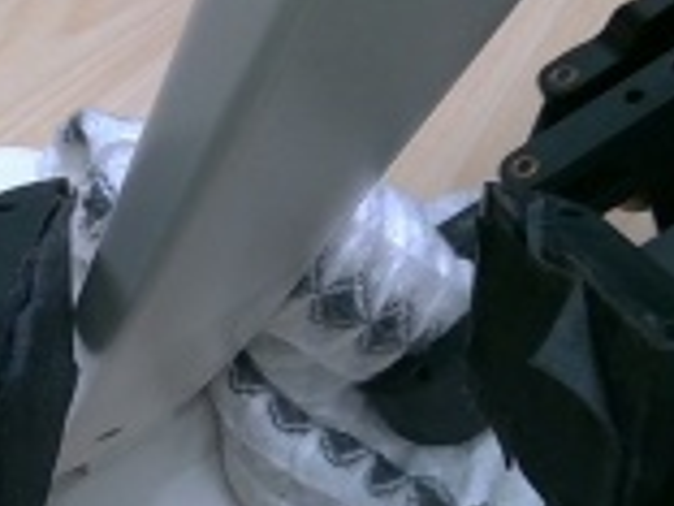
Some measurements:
Between the spot at pixel (468,477) and the spot at pixel (187,499), how far is it in mm? -> About 50 mm, straight-line.
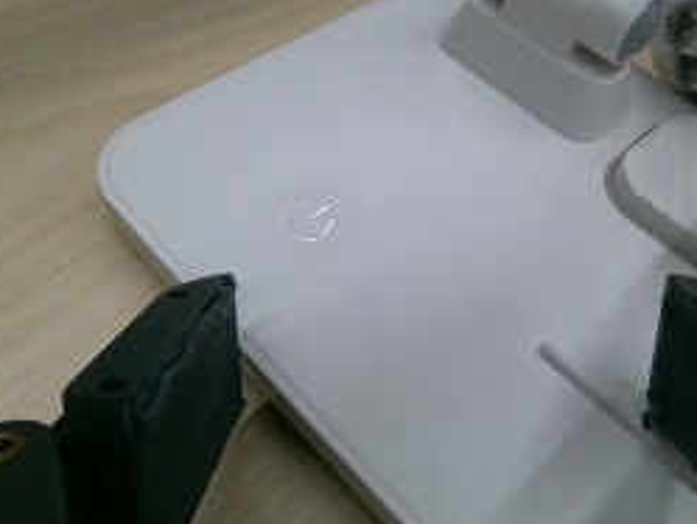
Between the spot at pixel (312,329) and the spot at pixel (390,329), how far is it in mm? -> About 21 mm, straight-line.
